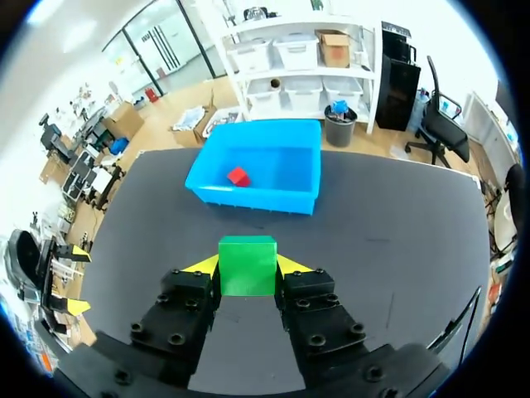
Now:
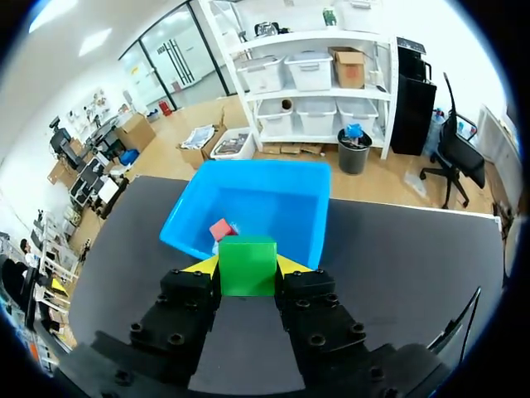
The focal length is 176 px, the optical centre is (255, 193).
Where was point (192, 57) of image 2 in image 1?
[177, 42]
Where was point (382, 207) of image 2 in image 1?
[364, 156]
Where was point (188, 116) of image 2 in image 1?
[175, 101]
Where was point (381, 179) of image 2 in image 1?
[367, 151]
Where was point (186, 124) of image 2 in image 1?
[174, 109]
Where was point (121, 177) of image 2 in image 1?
[113, 166]
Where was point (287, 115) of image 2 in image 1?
[276, 93]
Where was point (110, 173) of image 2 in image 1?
[101, 164]
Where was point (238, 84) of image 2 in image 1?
[228, 66]
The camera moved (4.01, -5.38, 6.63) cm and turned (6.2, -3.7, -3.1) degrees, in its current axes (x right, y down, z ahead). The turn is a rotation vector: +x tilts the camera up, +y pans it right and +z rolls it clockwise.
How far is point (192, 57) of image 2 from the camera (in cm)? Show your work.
Match in image 1: (177, 42)
Lens distortion: too large to triangulate
Estimated depth ≈ 244.7 cm
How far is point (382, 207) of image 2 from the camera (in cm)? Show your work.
Match in image 1: (364, 156)
Lens distortion: too large to triangulate
Estimated depth ≈ 23.0 cm
